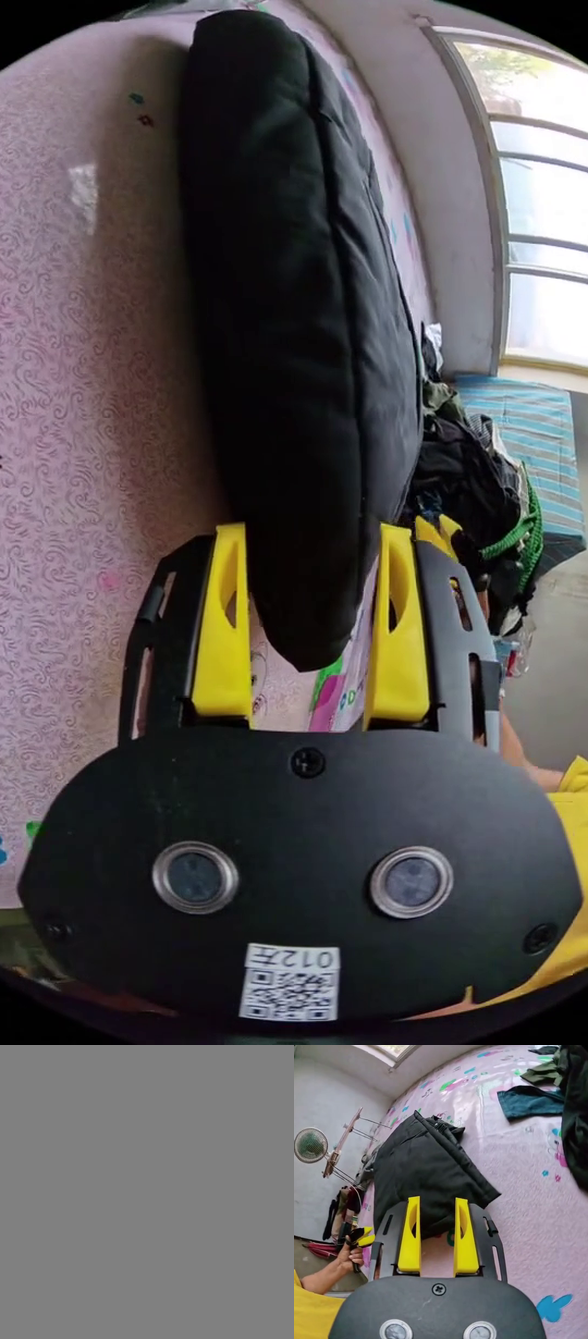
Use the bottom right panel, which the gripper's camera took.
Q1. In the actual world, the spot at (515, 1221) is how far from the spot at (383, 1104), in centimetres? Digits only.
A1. 241.0

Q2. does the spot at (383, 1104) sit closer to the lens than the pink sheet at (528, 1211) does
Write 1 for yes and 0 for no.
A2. 0

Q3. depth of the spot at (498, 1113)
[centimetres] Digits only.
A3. 33.2

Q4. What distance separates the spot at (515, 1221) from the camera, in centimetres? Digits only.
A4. 22.1

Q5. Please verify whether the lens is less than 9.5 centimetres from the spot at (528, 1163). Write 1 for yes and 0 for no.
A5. 0

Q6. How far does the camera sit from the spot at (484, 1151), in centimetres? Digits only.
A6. 32.5

